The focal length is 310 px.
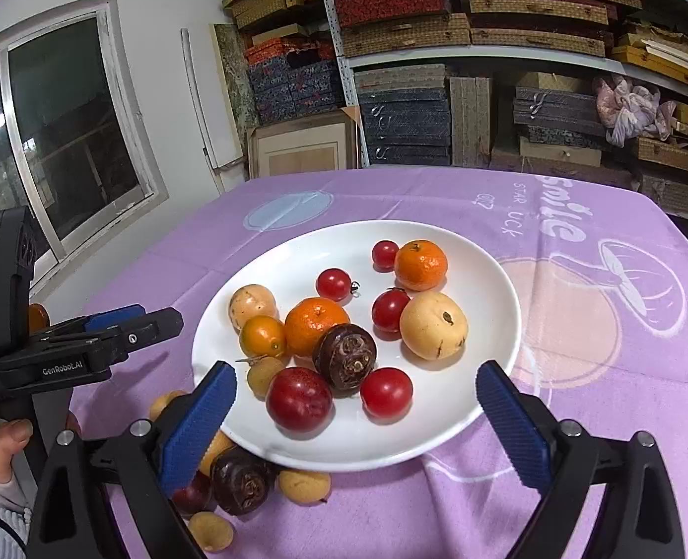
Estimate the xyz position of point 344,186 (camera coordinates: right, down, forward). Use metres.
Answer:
(0.001, -0.173, 0.553)

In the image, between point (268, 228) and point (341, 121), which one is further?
point (341, 121)

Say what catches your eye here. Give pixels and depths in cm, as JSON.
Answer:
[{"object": "oval white plate", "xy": [489, 261], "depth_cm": 23.6}]

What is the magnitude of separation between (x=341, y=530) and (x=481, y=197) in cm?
44.6

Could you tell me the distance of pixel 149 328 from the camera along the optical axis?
148 mm

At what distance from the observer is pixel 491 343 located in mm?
189

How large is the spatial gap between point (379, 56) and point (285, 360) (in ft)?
4.183

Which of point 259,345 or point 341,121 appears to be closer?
point 259,345

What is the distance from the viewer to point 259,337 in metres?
0.212

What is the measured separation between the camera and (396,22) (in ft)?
2.826

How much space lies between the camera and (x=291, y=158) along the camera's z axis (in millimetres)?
1397

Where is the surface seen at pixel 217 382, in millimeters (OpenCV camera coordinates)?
(-44, 36, 96)

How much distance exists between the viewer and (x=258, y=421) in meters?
0.184

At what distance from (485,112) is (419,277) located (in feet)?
3.681

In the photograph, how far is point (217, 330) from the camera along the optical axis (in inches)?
9.83

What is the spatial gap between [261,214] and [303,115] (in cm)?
107.1

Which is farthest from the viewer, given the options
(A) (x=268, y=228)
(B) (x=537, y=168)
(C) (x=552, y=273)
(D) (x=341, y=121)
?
(D) (x=341, y=121)

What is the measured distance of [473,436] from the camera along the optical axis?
0.161 meters
